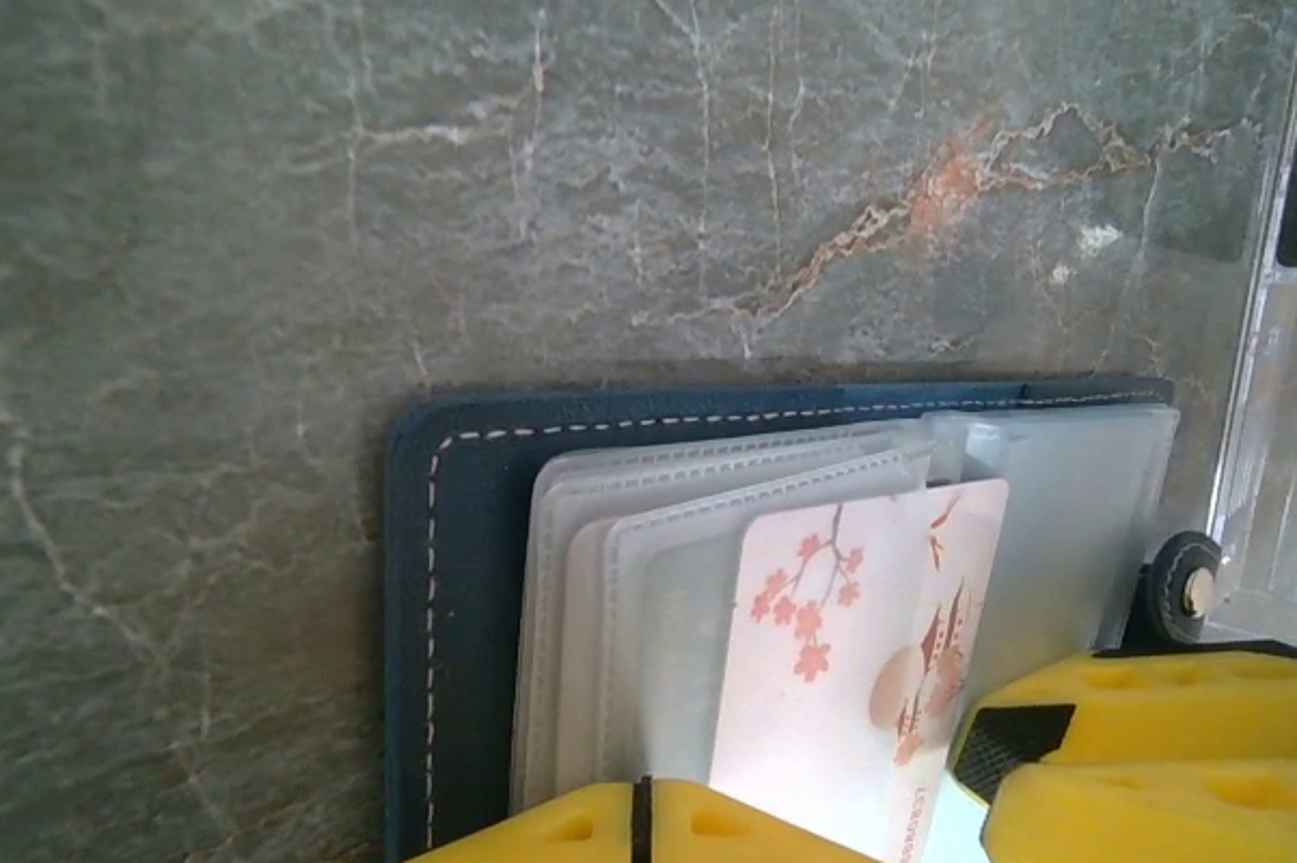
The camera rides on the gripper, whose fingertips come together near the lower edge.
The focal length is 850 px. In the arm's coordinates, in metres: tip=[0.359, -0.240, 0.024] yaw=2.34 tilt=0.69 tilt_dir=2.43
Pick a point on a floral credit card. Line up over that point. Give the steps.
Floral credit card: at (857, 594)
Where the gripper would land: (579, 771)
Gap right in the picture ≈ 0.039 m
Gap up in the picture ≈ 0.013 m
Picture right, in the arm's axes = (cos(yaw), sin(yaw)) = (cos(2.34), sin(2.34)) = (-0.696, 0.718)
Picture up, in the arm's axes = (-sin(yaw), cos(yaw)) = (-0.718, -0.696)
Move = gap right × picture right + gap up × picture up = 0.039 × (-0.696, 0.718) + 0.013 × (-0.718, -0.696) = (-0.036, 0.019) m
Goal = tip + move = (0.359, -0.240) + (-0.036, 0.019) = (0.323, -0.221) m
Distance to move = √((-0.036)² + 0.019²) = 0.041 m
Lined up already (within 0.02 m)? 0.041 ≥ 0.02, so no
